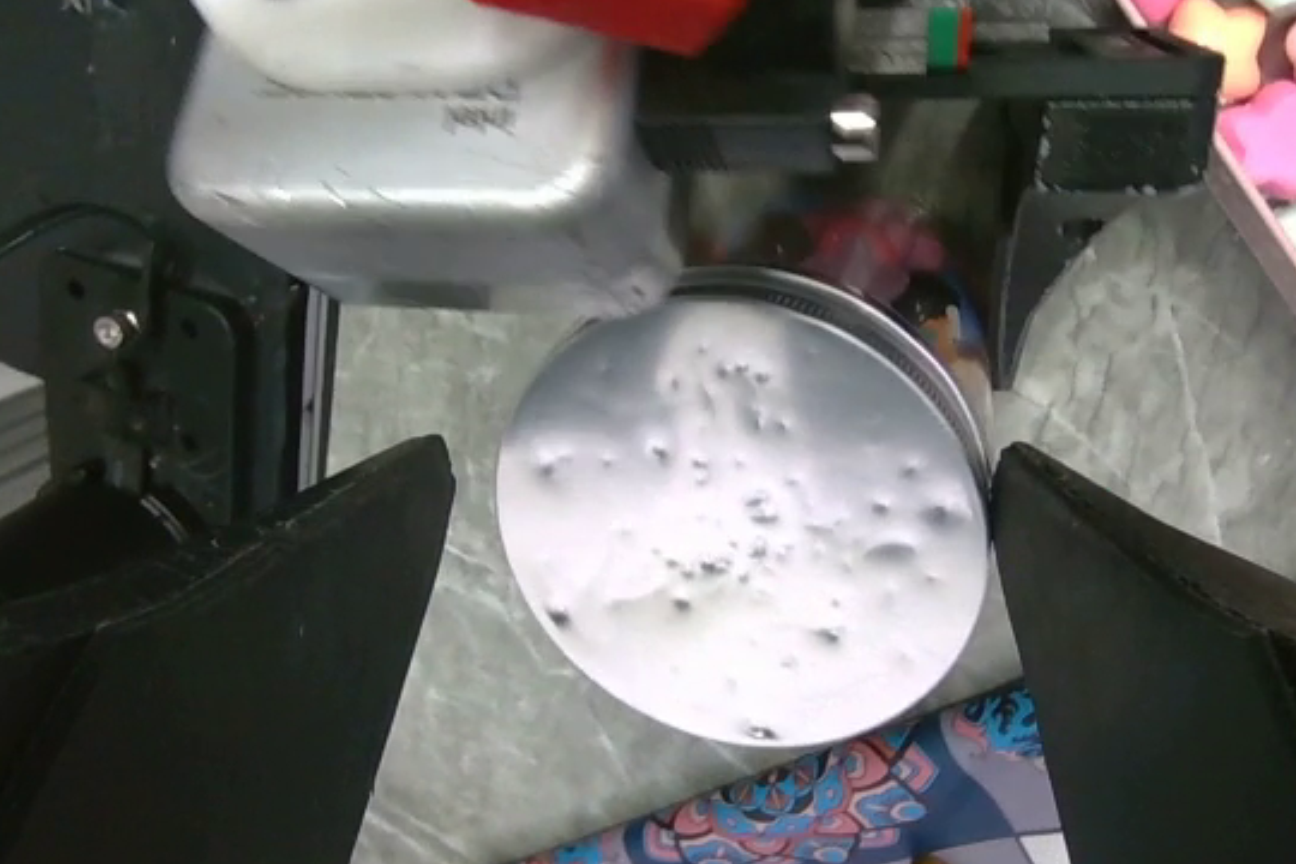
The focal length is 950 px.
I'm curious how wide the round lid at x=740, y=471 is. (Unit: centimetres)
8.1 cm
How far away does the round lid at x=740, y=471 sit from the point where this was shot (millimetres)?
149 mm
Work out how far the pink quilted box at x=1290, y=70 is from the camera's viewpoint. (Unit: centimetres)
18.9 cm
